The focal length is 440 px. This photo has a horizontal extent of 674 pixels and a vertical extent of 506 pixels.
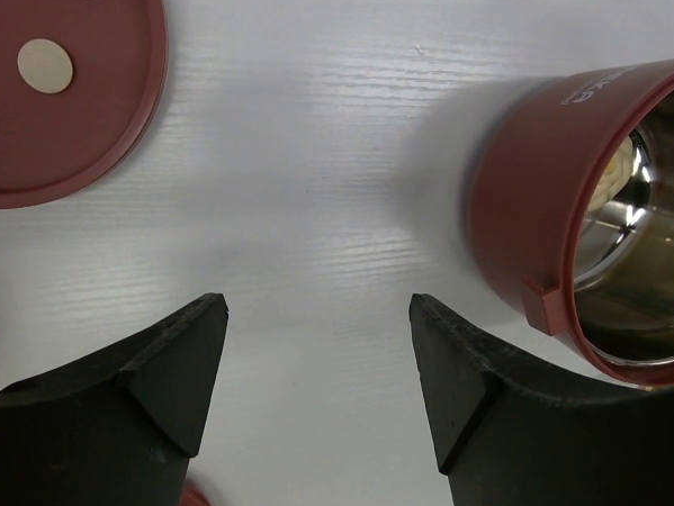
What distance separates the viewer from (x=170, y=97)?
203 mm

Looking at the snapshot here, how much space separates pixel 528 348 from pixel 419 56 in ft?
0.663

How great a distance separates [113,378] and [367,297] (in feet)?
0.620

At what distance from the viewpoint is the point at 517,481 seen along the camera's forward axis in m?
0.069

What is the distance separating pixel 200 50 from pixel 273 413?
0.204 meters

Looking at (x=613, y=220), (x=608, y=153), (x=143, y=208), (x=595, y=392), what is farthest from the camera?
(x=613, y=220)

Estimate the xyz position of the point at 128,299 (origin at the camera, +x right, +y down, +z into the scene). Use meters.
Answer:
(-0.108, 0.024, 0.226)

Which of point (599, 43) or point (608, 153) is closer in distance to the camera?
point (608, 153)

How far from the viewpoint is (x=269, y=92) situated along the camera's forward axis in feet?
0.698

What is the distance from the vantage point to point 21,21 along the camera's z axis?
0.176m

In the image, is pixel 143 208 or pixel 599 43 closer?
pixel 143 208

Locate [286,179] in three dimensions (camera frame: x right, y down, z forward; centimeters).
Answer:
(-2.6, -3.8, 22.7)

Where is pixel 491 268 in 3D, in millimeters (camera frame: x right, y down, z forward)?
(81, 8, 232)

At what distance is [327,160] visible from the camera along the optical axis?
0.752 feet

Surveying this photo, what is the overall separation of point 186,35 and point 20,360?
0.182 m

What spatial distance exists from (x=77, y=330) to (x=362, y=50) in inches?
8.01

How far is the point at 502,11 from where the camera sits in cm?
22.8

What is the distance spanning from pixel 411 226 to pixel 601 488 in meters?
0.206

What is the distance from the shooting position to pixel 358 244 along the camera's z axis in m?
0.247

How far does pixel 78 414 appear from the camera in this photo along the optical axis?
0.211 ft

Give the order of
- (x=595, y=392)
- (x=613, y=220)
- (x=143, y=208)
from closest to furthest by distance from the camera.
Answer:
(x=595, y=392)
(x=143, y=208)
(x=613, y=220)

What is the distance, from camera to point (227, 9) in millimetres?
198

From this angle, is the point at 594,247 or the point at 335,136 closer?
the point at 335,136
